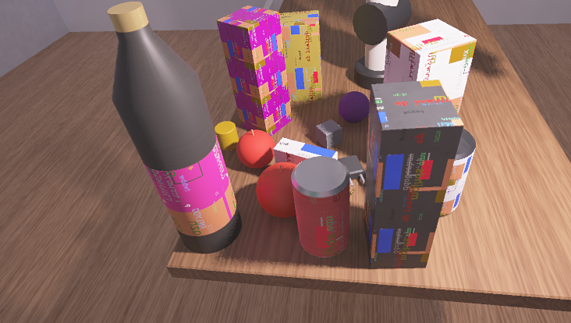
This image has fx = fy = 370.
please estimate depth for the ball at pixel [354, 107]
63.5 cm
How much distance separates the camera from the can at pixel [322, 205]?
39.9 cm
delta depth the point at [237, 309] vs the cylinder at pixel [227, 135]?
79.5 cm
Can you tell how far the box at pixel [257, 68] is from the camera?
57.6 cm
What's the depth of the point at [393, 140] in this frame?
31.5 cm
